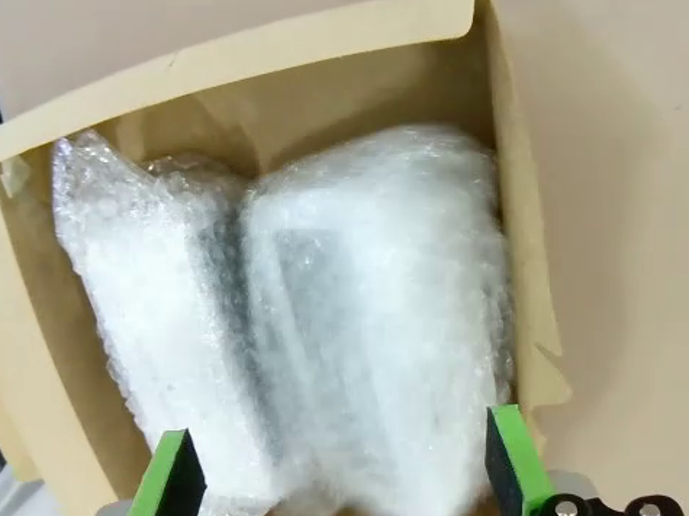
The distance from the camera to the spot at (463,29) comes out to 11.6 cm.
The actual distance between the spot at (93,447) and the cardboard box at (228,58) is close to 18.0 cm.
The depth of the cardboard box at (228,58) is 13.3 cm.
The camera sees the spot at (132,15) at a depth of 22.9 cm.
